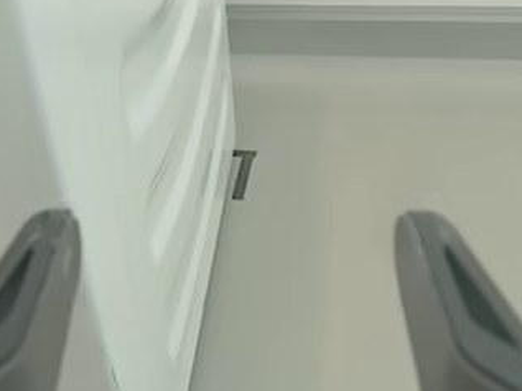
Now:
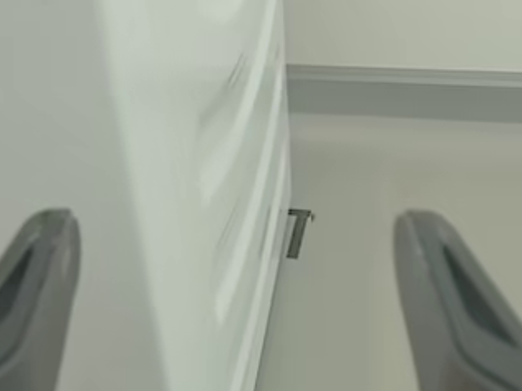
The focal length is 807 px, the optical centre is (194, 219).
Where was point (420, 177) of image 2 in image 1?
[366, 117]
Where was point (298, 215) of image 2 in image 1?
[243, 155]
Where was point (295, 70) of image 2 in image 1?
[235, 8]
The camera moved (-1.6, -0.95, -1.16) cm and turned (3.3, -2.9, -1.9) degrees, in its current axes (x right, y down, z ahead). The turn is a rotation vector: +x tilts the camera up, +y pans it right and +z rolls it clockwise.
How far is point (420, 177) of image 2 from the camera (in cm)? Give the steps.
Match in image 1: (366, 117)
Lens distortion: small
Corrected for the turn = (366, 117) rotated by (-3.3, 2.9, 1.9) degrees = (411, 169)
Disparity in x = 411 − 420 = -9 px, too small to triangulate
Depth by eye ≈ 89.3 cm
